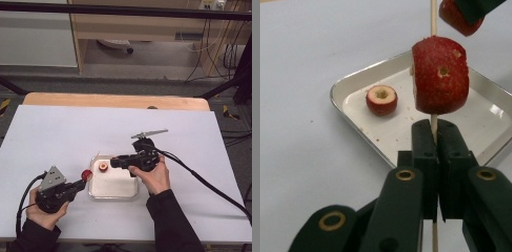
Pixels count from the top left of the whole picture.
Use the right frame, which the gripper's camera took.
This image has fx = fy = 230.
**Question:** Can you measure the point at [261, 13] to the point at [263, 160]?
[A] 25.8 centimeters
[B] 13.6 centimeters
[C] 7.1 centimeters
**Answer:** [A] 25.8 centimeters

**Question:** What's the z-distance of the point at [504, 110] from the camera?
[A] 22.9 centimeters
[B] 46.3 centimeters
**Answer:** [A] 22.9 centimeters

**Question:** Which is further off, the point at [449, 238] or the point at [417, 26]?
[A] the point at [417, 26]
[B] the point at [449, 238]
**Answer:** [A] the point at [417, 26]

**Question:** The point at [261, 13] vs the point at [263, 160], which is nearer the lens?
[A] the point at [263, 160]
[B] the point at [261, 13]
**Answer:** [A] the point at [263, 160]

**Question:** distance camera the point at [346, 49]
[A] 51.9 centimeters
[B] 29.5 centimeters
**Answer:** [B] 29.5 centimeters

**Question:** Can you tell how far the point at [465, 164] is from the camera?
[A] 9.7 centimeters
[B] 6.9 centimeters
**Answer:** [B] 6.9 centimeters

